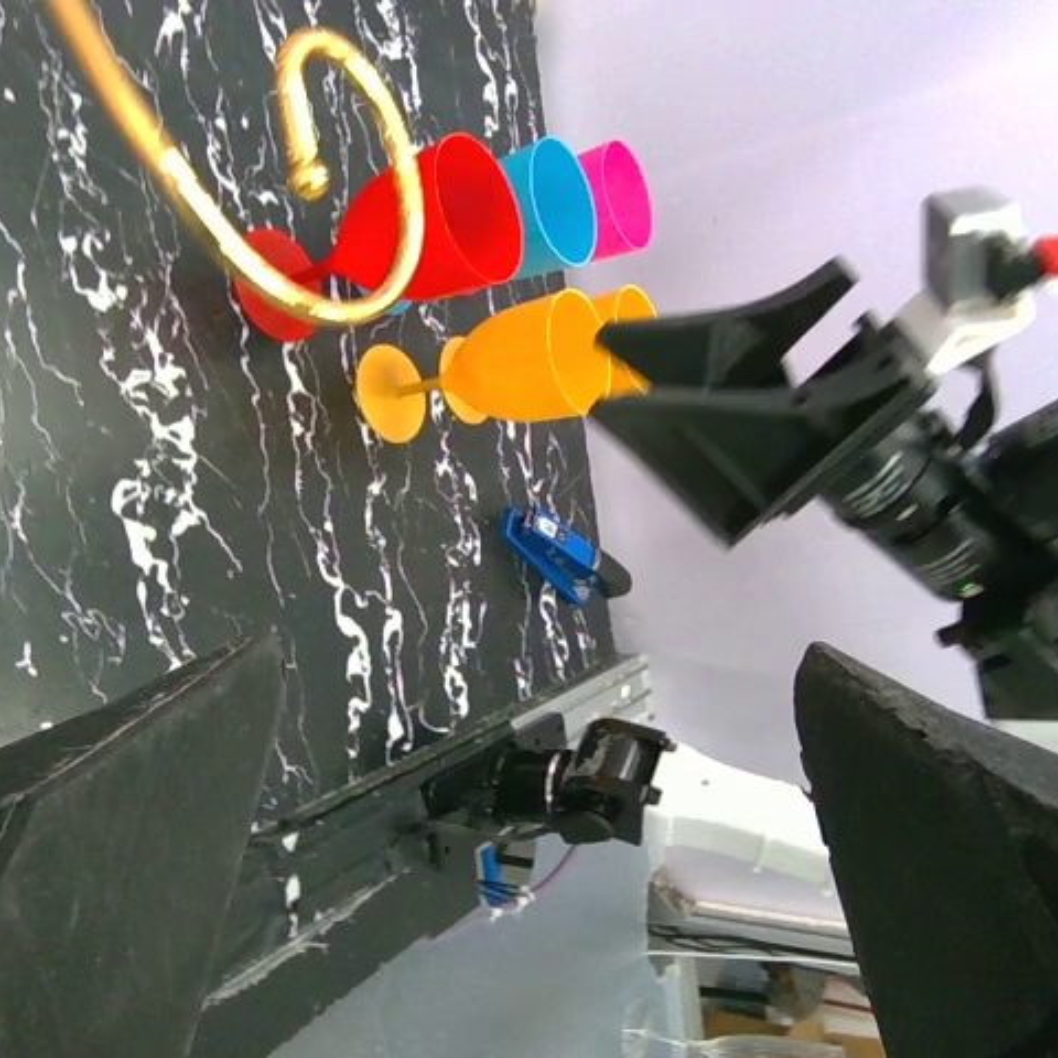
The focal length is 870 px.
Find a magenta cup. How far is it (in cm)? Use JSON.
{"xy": [611, 166], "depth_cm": 64.8}
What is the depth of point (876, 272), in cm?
78.3
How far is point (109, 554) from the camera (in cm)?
45.1
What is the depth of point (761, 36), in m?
0.82
